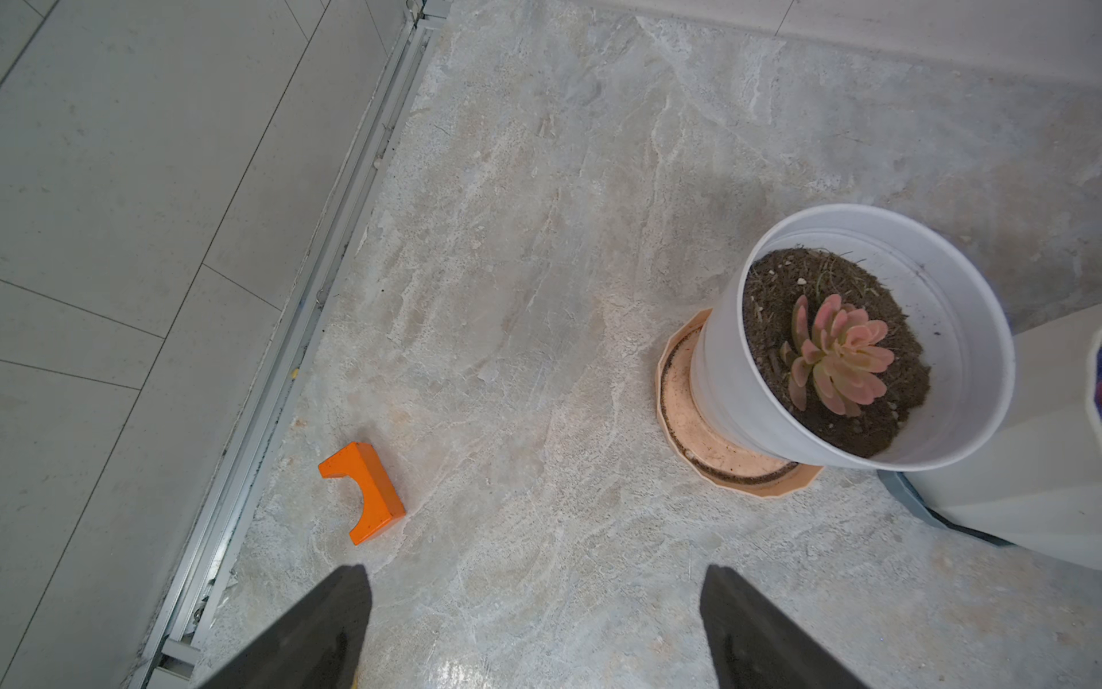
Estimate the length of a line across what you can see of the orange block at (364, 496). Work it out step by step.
Real size ≈ 5.8 cm
Edge pixels: (340, 450), (381, 529)
Size in the image = √((381 − 340)² + (529 − 450)²) = 89 px
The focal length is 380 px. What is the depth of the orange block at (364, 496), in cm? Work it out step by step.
Depth = focal length × real size ÷ size in the image = 380 × 5.8 ÷ 89 = 24.8 cm
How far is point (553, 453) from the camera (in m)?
0.30
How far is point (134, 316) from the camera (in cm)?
25.3
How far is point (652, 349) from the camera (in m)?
0.32
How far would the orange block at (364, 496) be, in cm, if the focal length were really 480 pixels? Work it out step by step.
Depth = focal length × real size ÷ size in the image = 480 × 5.8 ÷ 89 = 31.3 cm
